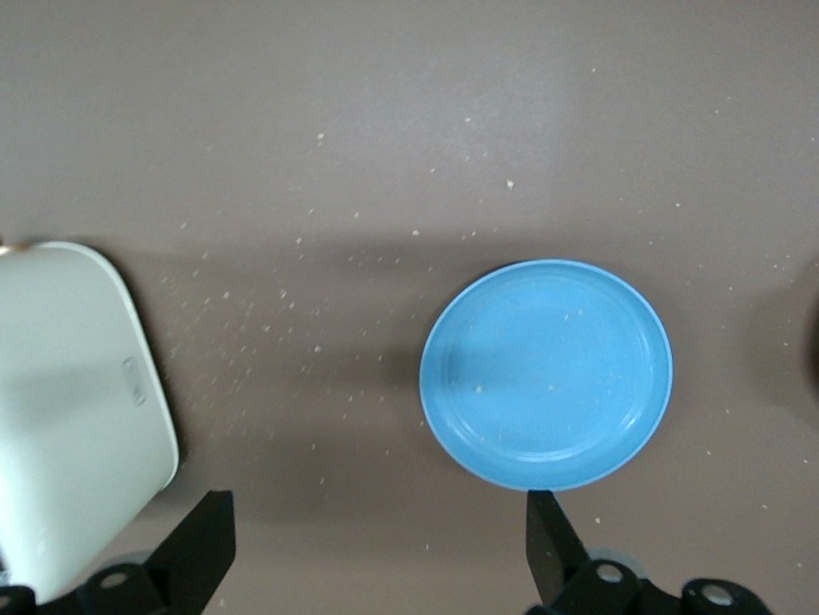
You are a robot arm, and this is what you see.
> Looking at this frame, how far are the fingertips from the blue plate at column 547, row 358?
about 27.0 centimetres
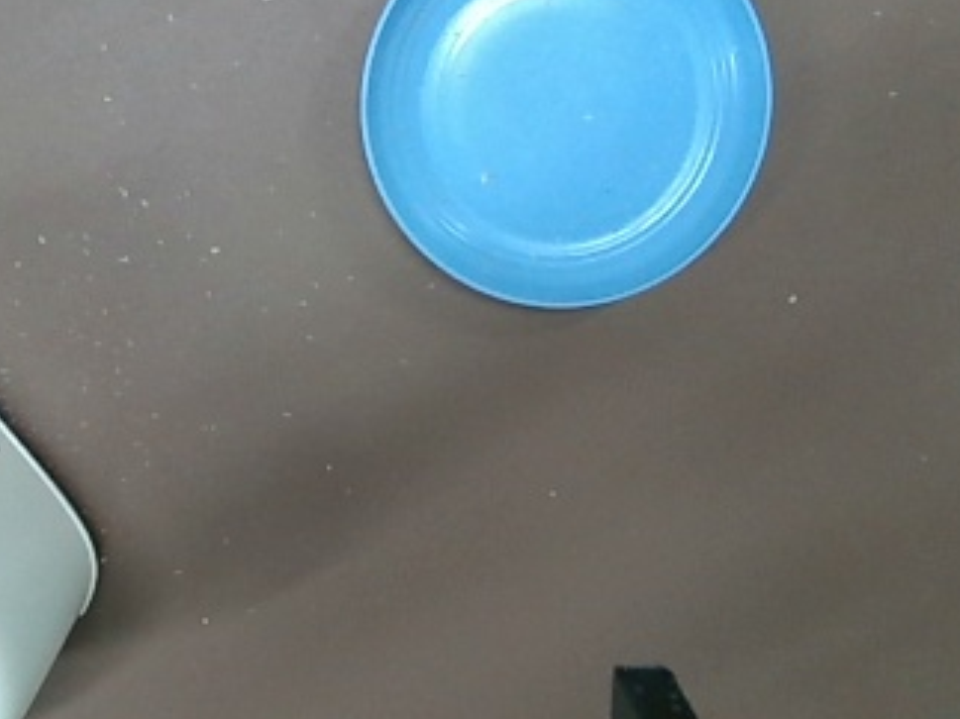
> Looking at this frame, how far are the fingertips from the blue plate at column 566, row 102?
about 44.2 centimetres
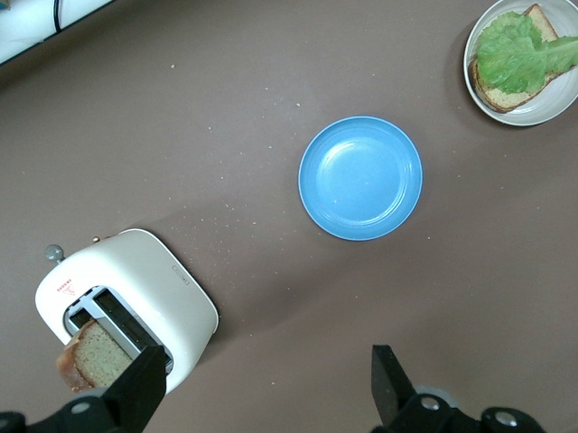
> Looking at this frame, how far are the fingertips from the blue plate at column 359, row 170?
about 44.7 centimetres
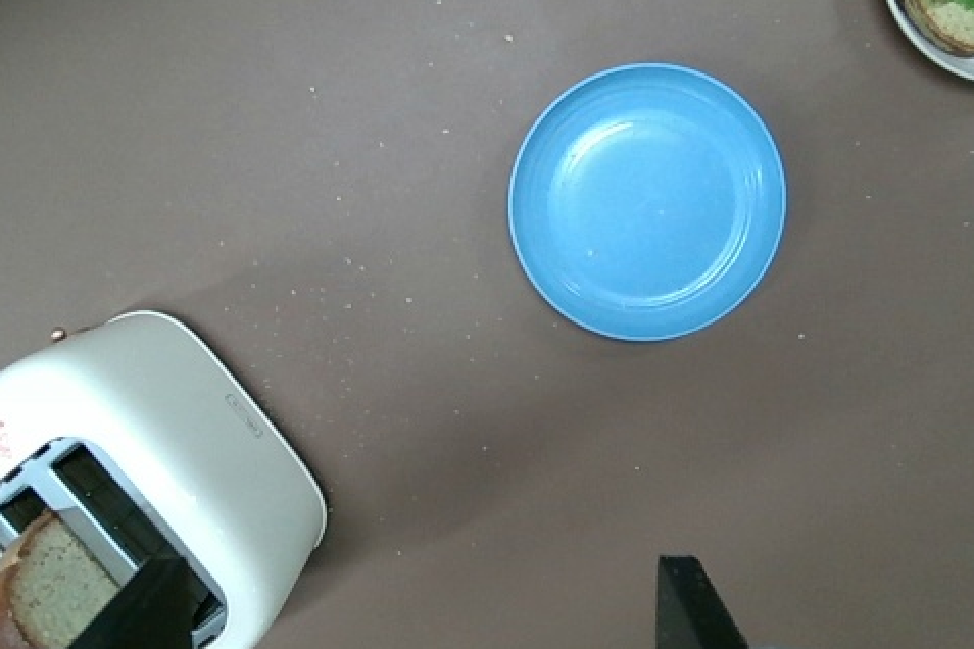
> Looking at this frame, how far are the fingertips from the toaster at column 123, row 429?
about 34.7 centimetres
